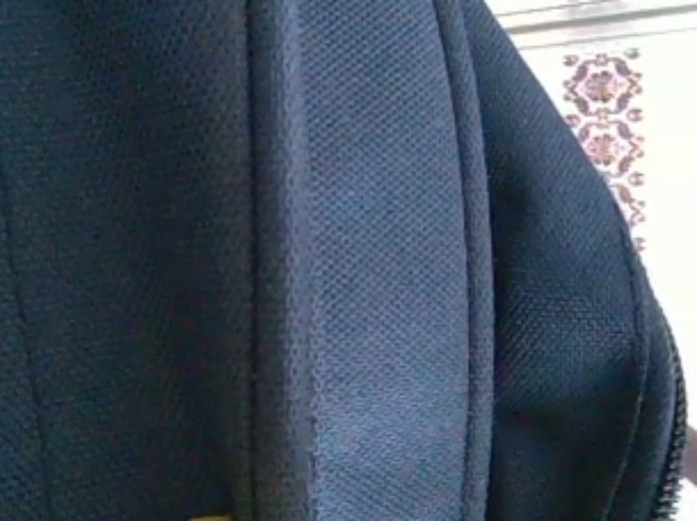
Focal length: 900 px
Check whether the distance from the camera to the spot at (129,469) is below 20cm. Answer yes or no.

Yes

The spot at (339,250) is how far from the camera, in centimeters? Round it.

About 11cm

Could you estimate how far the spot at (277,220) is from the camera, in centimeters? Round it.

About 9cm

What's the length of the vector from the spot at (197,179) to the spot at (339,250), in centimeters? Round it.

About 2cm

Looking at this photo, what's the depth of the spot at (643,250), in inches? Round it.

About 33in

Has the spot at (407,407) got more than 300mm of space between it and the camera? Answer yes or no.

No

